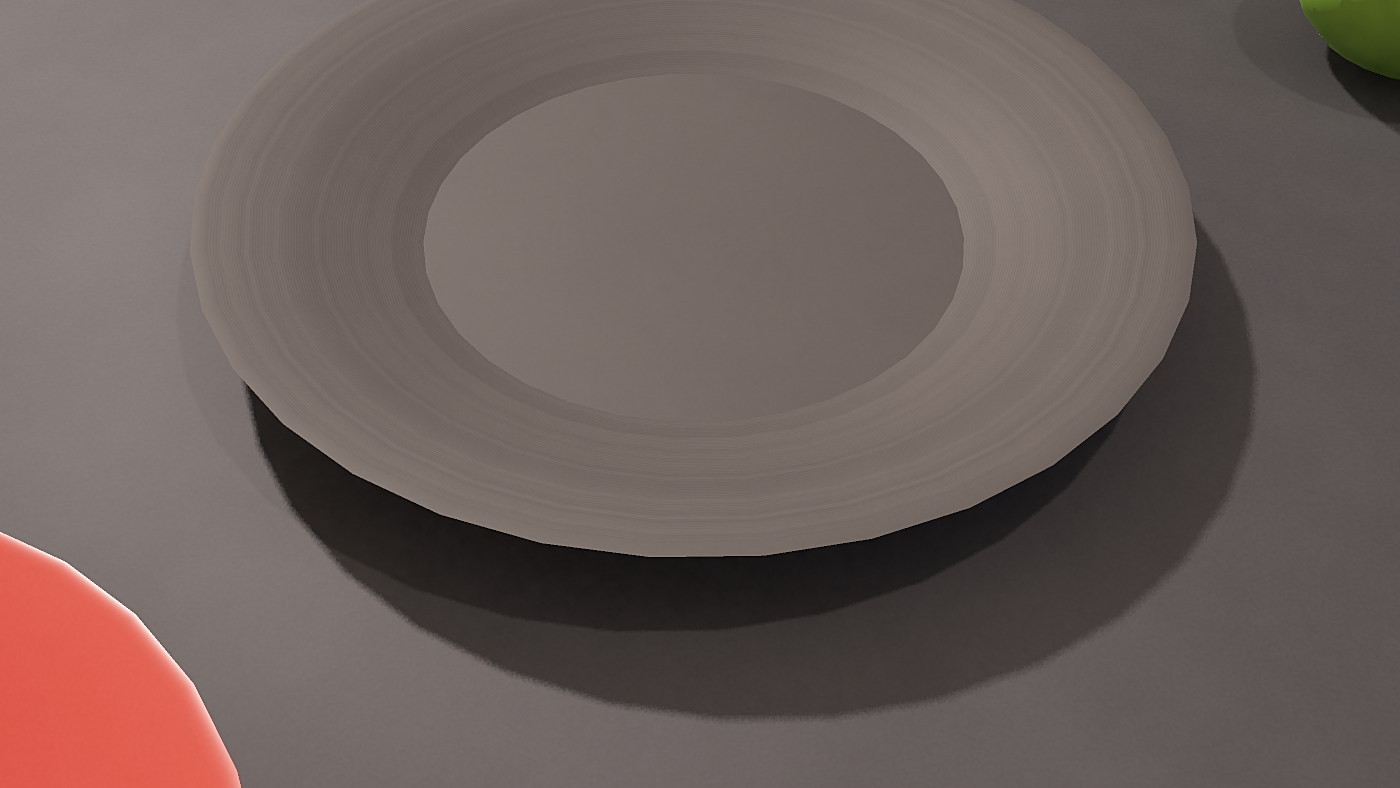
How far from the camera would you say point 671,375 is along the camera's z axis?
0.271 m

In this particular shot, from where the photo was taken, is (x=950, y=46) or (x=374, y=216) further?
(x=950, y=46)

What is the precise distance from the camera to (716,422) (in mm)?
262

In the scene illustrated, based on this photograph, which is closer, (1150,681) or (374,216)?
(1150,681)

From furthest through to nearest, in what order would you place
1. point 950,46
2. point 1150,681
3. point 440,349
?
point 950,46 > point 440,349 > point 1150,681

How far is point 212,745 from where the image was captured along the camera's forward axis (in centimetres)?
19.2

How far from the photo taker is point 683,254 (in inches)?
11.64

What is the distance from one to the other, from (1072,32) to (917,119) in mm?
68

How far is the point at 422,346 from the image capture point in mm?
271

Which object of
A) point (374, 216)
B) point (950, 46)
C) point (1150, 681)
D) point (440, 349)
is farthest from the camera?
point (950, 46)

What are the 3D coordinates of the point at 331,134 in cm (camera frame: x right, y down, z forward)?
(-8.2, -5.8, 30.8)

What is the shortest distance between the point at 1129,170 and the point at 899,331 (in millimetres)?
64

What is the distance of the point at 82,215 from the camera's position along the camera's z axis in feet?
1.015

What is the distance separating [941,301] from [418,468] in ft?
0.376

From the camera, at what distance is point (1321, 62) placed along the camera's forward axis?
0.356 metres

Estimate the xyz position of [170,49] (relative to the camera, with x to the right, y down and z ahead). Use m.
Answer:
(-0.136, -0.089, 0.356)

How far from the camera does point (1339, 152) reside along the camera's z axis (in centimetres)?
32.9

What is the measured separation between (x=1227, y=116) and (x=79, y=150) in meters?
0.276

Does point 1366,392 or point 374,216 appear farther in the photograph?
point 374,216

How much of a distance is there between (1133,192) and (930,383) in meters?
0.067

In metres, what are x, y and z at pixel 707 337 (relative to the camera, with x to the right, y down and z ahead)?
(0.002, -0.011, 0.278)

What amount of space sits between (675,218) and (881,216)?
0.149ft

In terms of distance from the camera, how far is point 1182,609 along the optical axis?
0.782 feet
